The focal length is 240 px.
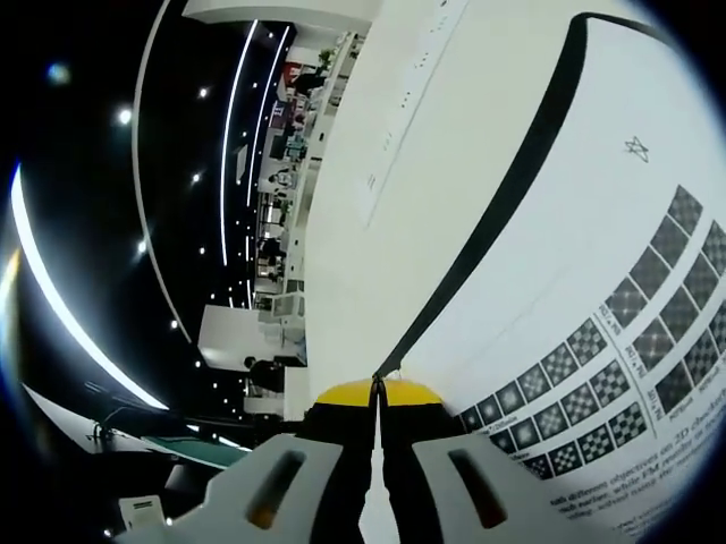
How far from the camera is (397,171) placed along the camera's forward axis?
16.8 centimetres

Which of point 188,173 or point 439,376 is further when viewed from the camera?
point 188,173

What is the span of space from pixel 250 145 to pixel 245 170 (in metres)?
0.662

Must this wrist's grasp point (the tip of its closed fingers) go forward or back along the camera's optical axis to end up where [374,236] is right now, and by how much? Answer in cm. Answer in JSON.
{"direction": "forward", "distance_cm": 7.4}

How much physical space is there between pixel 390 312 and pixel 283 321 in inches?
134.43

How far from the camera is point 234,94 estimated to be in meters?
3.020

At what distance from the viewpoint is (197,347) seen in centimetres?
345.3

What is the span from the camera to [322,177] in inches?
24.00

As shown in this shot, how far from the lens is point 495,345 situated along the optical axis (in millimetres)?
66

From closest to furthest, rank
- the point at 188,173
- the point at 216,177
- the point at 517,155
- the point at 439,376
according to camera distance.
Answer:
the point at 517,155 → the point at 439,376 → the point at 188,173 → the point at 216,177

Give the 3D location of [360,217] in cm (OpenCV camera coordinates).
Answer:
(-1.3, -6.3, 24.6)

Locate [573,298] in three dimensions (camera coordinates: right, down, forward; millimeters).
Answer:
(50, 5, 44)

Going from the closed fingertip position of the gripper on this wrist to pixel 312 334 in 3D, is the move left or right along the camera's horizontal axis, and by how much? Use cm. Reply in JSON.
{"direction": "left", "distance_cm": 13.5}

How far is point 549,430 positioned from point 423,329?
3.24 inches

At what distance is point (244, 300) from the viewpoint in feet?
16.547

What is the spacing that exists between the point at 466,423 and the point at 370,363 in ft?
0.398

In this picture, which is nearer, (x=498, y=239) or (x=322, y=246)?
(x=498, y=239)

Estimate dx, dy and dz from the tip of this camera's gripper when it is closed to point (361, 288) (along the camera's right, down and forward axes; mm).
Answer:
(-14, -51, 94)

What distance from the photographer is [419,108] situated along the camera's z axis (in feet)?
0.464

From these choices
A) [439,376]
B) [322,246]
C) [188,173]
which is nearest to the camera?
[439,376]

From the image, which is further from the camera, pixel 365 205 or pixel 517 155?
pixel 365 205

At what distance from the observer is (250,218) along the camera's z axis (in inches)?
200.15

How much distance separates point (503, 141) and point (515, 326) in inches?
2.83

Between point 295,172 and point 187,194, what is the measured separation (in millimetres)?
2780

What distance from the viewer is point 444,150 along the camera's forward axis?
0.114 metres

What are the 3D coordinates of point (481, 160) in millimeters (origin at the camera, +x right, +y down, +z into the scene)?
(47, -50, 87)

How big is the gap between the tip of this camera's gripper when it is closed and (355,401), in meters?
0.048
